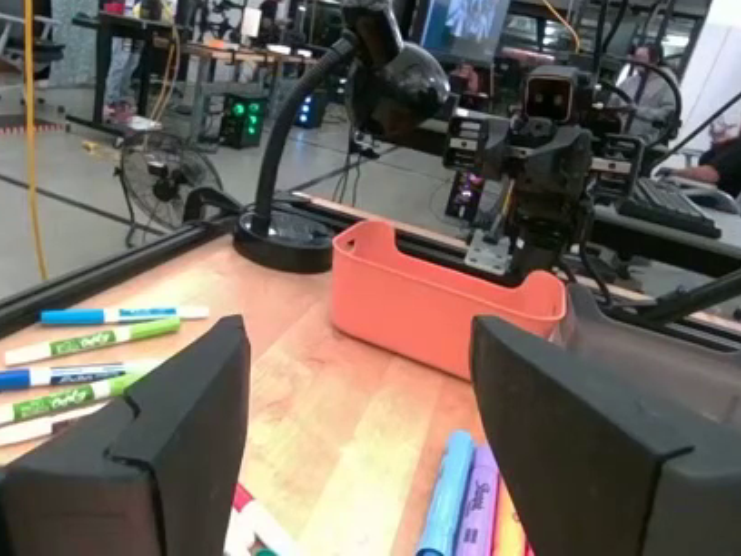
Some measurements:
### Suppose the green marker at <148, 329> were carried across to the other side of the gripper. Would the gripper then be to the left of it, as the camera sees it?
yes

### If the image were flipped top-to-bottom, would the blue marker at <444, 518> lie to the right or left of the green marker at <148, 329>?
right

